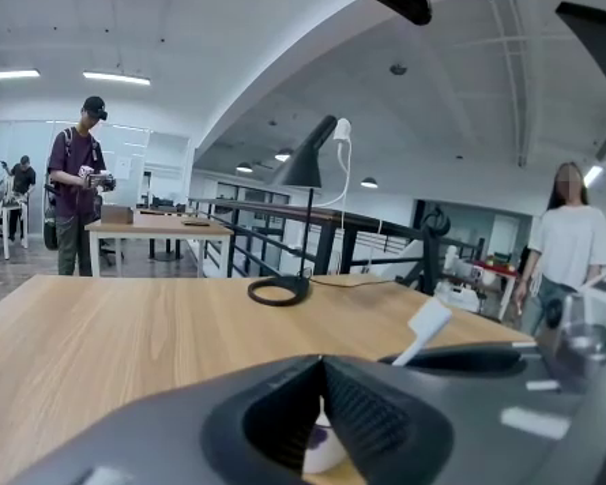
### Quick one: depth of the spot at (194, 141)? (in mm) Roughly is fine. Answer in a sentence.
The depth is 3957 mm.

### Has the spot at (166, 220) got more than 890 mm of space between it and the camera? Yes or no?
yes

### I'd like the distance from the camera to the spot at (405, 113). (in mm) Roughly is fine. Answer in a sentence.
That's 3297 mm.

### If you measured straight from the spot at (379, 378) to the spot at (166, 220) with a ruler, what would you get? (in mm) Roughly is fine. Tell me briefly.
1970 mm

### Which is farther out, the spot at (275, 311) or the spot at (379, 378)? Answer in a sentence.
The farther one is the spot at (275, 311).

